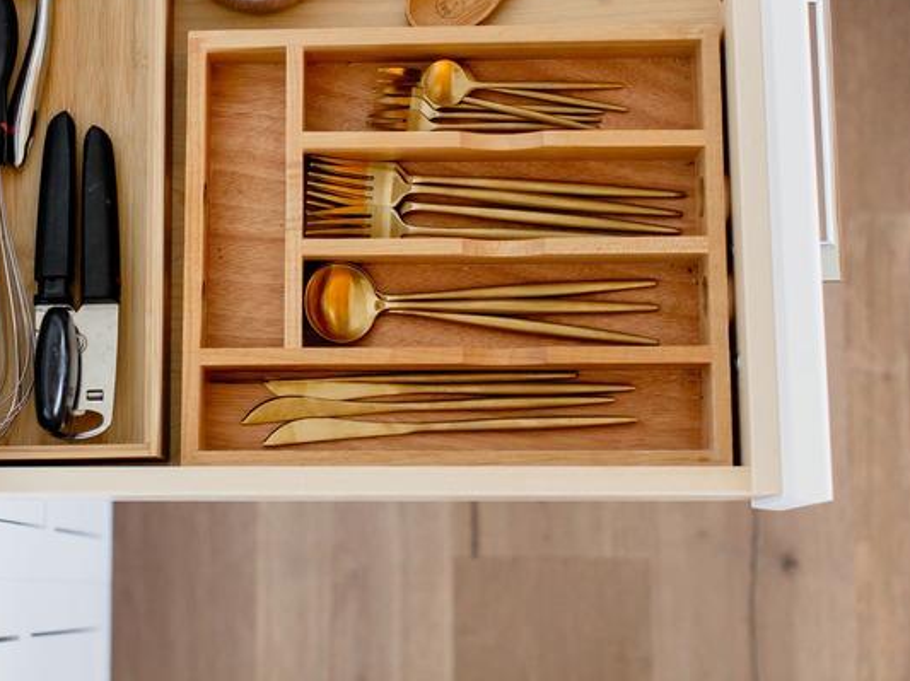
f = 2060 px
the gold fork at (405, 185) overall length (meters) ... 0.2
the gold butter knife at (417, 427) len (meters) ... 0.2
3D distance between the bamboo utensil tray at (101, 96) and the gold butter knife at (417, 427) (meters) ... 0.3
